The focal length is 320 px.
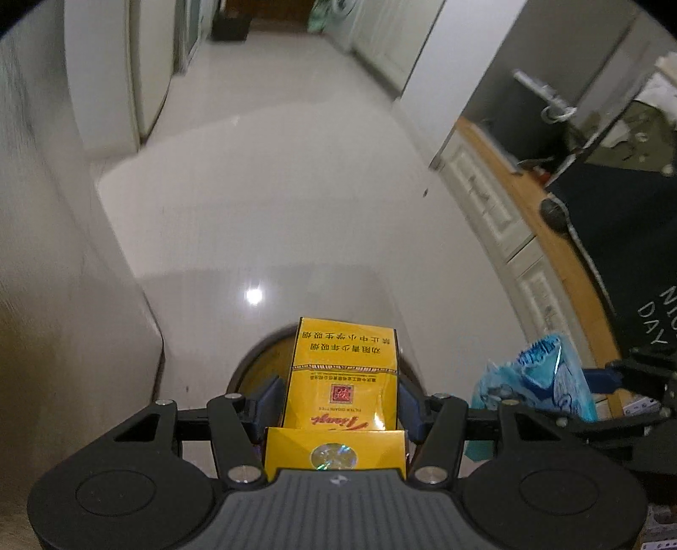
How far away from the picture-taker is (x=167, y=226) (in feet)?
2.302

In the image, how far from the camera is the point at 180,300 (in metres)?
0.627

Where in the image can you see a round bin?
(254, 364)

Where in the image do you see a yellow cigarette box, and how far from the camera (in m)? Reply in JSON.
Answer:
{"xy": [345, 364], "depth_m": 0.147}

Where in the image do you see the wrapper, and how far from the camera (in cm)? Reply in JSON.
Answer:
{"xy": [538, 377], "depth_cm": 16.2}

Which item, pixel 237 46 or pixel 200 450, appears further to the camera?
pixel 237 46

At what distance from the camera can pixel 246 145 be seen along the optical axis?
0.909 meters

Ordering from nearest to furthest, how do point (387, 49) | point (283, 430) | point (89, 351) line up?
point (283, 430), point (89, 351), point (387, 49)

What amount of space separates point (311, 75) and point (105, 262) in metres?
1.516

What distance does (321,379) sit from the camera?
14.1 centimetres

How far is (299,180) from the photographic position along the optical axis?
2.899ft

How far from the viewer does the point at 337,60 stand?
1.529 m

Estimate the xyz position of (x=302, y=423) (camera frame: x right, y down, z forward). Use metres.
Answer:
(-0.015, 0.048, 0.127)

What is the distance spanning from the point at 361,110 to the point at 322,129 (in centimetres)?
30.7

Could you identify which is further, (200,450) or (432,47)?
(432,47)

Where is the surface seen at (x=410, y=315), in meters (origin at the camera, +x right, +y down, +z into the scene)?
(0.177, 0.014, 0.758)

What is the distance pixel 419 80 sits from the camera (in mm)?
1046

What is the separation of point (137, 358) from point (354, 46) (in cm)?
214.7

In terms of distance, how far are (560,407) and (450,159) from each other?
3.574 feet

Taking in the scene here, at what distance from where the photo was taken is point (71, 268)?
235 millimetres

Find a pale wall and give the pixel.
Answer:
(51, 254)

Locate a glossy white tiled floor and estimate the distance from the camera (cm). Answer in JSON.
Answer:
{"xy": [275, 191], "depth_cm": 83.9}

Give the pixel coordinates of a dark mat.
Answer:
(626, 237)
